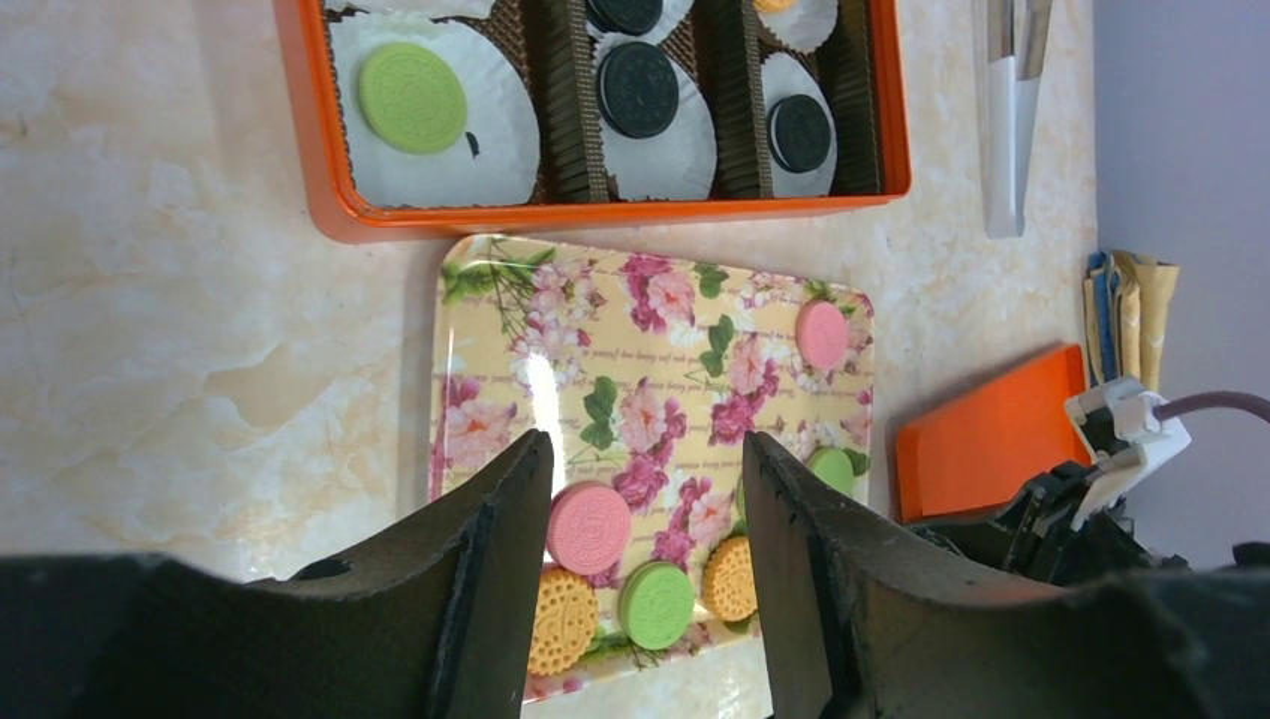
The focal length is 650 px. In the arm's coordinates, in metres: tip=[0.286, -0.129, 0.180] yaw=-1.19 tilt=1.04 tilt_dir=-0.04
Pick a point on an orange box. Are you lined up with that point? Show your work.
Orange box: at (351, 217)
Where the gripper would land if it went straight down: (436, 414)
Gap right in the picture ≈ -0.043 m
Gap up in the picture ≈ 0.070 m
Picture right, in the arm's axes = (cos(yaw), sin(yaw)) = (cos(-1.19), sin(-1.19)) = (0.372, -0.928)
Picture up, in the arm's axes = (-sin(yaw), cos(yaw)) = (0.928, 0.372)
Move = gap right × picture right + gap up × picture up = -0.043 × (0.372, -0.928) + 0.070 × (0.928, 0.372) = (0.049, 0.066) m
Target = tip + move = (0.286, -0.129) + (0.049, 0.066) = (0.335, -0.063) m
Distance to move = √(0.049² + 0.066²) = 0.082 m
Lined up (within 0.02 m)? 0.082 ≥ 0.02, so no
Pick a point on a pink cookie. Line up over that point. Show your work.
Pink cookie: at (589, 528)
Where the gripper would land if it went straight down: (436, 414)
Gap right in the picture ≈ 0.075 m
Gap up in the picture ≈ -0.057 m
Picture right, in the arm's axes = (cos(yaw), sin(yaw)) = (cos(-1.19), sin(-1.19)) = (0.372, -0.928)
Picture up, in the arm's axes = (-sin(yaw), cos(yaw)) = (0.928, 0.372)
Move = gap right × picture right + gap up × picture up = 0.075 × (0.372, -0.928) + (-0.057) × (0.928, 0.372) = (-0.025, -0.091) m
Target = tip + move = (0.286, -0.129) + (-0.025, -0.091) = (0.261, -0.220) m
Distance to move = √((-0.025)² + (-0.091)²) = 0.094 m
Already lined up (within 0.02 m)? 0.094 ≥ 0.02, so no
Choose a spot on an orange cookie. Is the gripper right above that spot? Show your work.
Orange cookie: at (566, 617)
Where the gripper would land if it went straight down: (436, 414)
Gap right in the picture ≈ 0.064 m
Gap up in the picture ≈ -0.099 m
Picture right, in the arm's axes = (cos(yaw), sin(yaw)) = (cos(-1.19), sin(-1.19)) = (0.372, -0.928)
Picture up, in the arm's axes = (-sin(yaw), cos(yaw)) = (0.928, 0.372)
Move = gap right × picture right + gap up × picture up = 0.064 × (0.372, -0.928) + (-0.099) × (0.928, 0.372) = (-0.068, -0.096) m
Target = tip + move = (0.286, -0.129) + (-0.068, -0.096) = (0.218, -0.225) m
Distance to move = √((-0.068)² + (-0.096)²) = 0.118 m
Lined up (within 0.02 m)? 0.118 ≥ 0.02, so no
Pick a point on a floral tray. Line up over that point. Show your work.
Floral tray: at (623, 351)
Where the gripper would land if it went straight down: (436, 414)
Gap right in the picture ≈ 0.097 m
Gap up in the picture ≈ 0.031 m
Picture right, in the arm's axes = (cos(yaw), sin(yaw)) = (cos(-1.19), sin(-1.19)) = (0.372, -0.928)
Picture up, in the arm's axes = (-sin(yaw), cos(yaw)) = (0.928, 0.372)
Move = gap right × picture right + gap up × picture up = 0.097 × (0.372, -0.928) + 0.031 × (0.928, 0.372) = (0.065, -0.078) m
Target = tip + move = (0.286, -0.129) + (0.065, -0.078) = (0.351, -0.207) m
Distance to move = √(0.065² + (-0.078)²) = 0.102 m
Already lined up (within 0.02 m)? 0.102 ≥ 0.02, so no
